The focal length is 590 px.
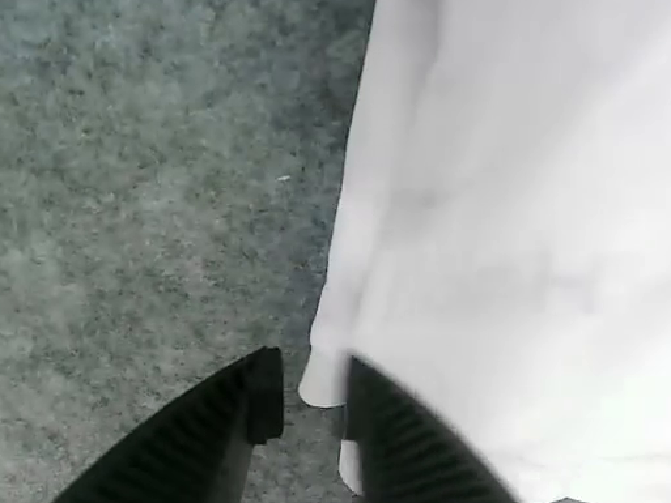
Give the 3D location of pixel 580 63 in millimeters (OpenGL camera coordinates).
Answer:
(60, 46, -148)

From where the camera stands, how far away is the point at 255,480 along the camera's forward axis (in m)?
0.207

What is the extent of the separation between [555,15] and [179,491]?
5.19 inches

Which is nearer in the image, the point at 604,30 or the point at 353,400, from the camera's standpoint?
the point at 353,400

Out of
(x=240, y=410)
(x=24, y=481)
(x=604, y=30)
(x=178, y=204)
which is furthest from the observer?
(x=24, y=481)

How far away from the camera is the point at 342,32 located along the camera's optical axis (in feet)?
0.498

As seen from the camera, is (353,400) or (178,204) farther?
(178,204)

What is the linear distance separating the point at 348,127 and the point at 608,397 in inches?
4.55

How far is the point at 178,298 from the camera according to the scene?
18.0 centimetres

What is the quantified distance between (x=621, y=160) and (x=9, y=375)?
0.641 feet

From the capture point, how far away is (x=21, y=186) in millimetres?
166

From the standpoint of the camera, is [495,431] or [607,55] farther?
[495,431]

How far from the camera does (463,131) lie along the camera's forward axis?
6.14 inches

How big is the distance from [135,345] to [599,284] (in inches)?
5.59

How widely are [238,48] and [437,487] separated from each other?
116 mm

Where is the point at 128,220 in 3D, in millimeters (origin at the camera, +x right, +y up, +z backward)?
(-60, 9, -170)

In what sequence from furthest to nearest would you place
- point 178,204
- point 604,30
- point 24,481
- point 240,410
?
point 24,481
point 178,204
point 604,30
point 240,410

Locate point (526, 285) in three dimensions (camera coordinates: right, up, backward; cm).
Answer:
(5.5, -1.0, -17.1)

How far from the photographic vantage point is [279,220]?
17.0cm

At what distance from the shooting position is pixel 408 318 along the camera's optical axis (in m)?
0.173

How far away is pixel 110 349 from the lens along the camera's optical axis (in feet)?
0.613

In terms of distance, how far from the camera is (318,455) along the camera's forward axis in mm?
202

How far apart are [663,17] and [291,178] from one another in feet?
0.325
